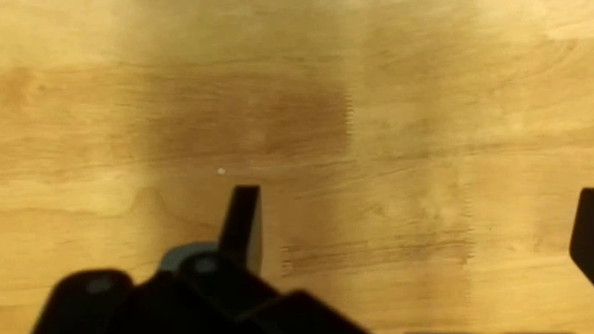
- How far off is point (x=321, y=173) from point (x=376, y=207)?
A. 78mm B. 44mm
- B.
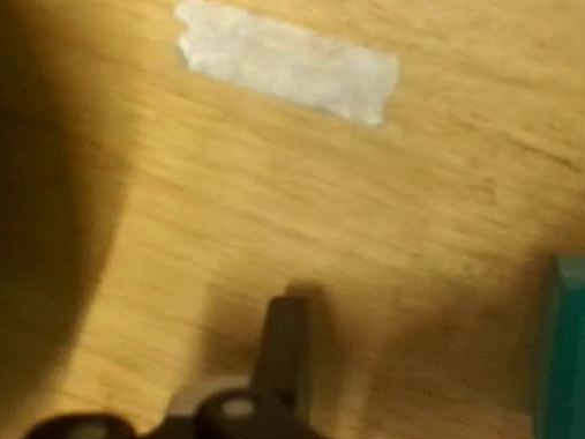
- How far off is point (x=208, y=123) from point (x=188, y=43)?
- 14mm
